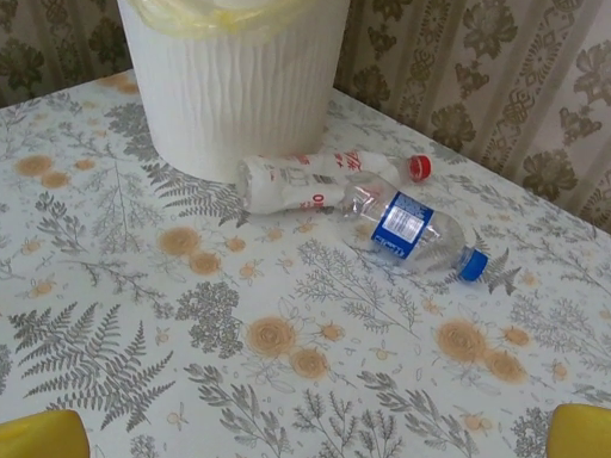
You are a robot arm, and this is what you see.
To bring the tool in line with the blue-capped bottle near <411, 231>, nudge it right.
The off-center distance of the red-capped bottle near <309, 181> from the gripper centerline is 0.1 centimetres left.
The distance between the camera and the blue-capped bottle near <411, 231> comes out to 44.9 centimetres.
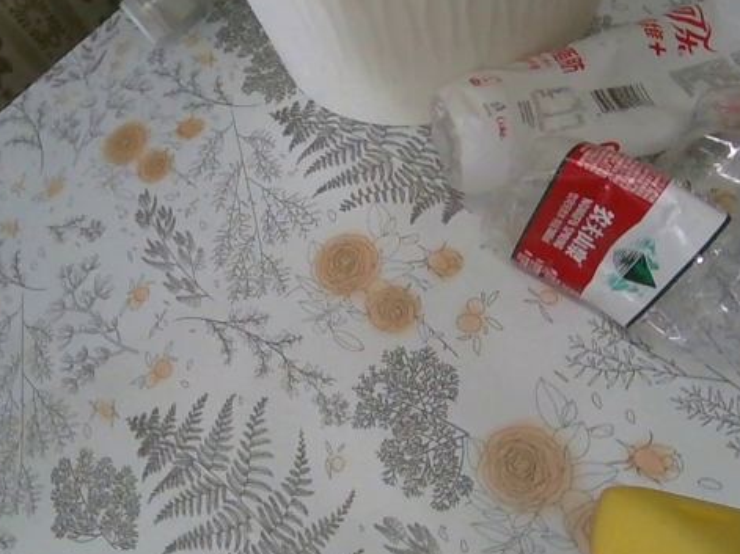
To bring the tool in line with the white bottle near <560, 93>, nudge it right.
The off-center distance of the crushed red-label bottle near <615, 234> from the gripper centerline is 14.4 centimetres right.
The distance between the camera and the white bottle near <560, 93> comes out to 32.2 centimetres.
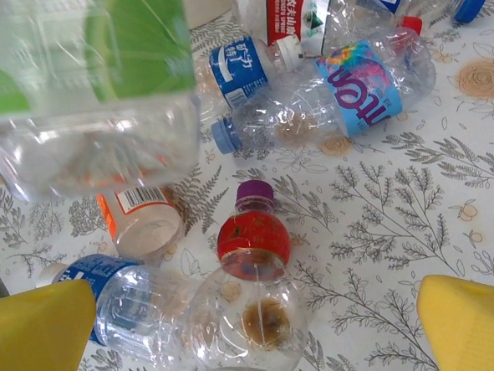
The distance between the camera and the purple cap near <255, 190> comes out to 27.0 centimetres.
